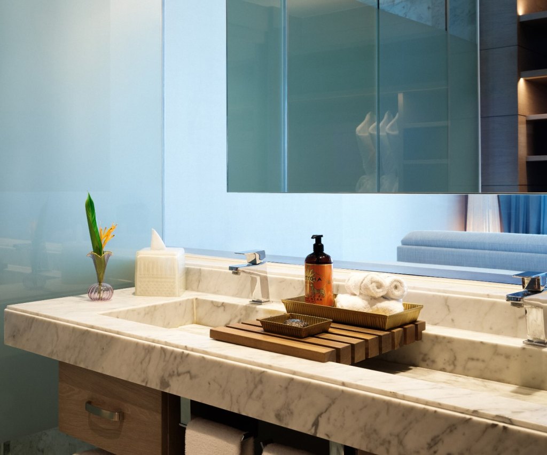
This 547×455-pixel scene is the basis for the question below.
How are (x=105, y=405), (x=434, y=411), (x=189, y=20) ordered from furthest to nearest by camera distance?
(x=189, y=20), (x=105, y=405), (x=434, y=411)

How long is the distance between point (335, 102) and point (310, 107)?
0.10 meters

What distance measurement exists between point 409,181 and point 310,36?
60 centimetres

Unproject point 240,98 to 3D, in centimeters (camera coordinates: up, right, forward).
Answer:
(45, -11, 218)

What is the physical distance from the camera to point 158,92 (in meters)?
2.37

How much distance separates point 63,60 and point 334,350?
1380mm

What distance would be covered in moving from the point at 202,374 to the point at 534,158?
2.95ft

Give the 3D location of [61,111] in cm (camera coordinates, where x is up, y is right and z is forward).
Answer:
(38, -69, 205)

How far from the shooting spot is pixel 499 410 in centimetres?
98

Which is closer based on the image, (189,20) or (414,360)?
(414,360)

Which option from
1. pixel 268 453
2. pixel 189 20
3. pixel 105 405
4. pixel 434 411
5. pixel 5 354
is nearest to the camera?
pixel 434 411

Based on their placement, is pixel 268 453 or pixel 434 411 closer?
pixel 434 411

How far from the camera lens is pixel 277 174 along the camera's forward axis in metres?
2.09

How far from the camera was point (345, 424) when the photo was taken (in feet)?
3.65

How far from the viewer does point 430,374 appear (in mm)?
1460

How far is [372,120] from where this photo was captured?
1.78m

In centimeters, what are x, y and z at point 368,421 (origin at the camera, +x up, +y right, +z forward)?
(-34, 17, 108)

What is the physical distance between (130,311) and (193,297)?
0.77 ft

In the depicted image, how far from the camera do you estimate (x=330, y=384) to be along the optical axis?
1.14 m

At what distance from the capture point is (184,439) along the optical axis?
5.00ft

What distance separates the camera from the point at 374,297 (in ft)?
4.93

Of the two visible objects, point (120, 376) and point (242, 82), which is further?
point (242, 82)

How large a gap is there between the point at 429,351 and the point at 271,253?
2.59 ft
